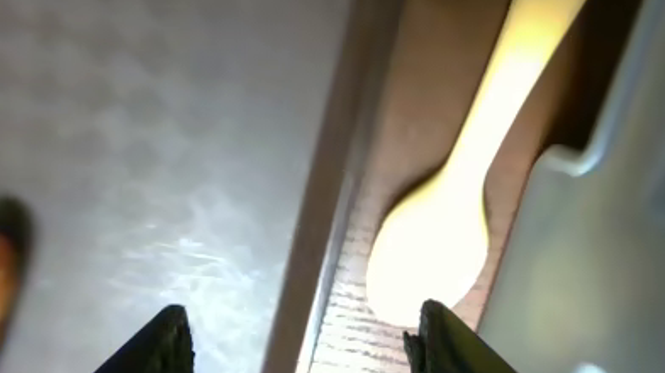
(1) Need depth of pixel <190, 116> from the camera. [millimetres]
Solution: 175 millimetres
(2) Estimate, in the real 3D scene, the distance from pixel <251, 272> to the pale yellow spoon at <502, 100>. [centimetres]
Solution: 9.9 centimetres
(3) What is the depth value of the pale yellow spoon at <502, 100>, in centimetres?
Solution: 17.1 centimetres
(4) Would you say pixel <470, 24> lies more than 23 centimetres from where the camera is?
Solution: no
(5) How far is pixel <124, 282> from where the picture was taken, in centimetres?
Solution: 19.2 centimetres
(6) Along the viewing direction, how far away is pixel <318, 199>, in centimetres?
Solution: 18.1 centimetres
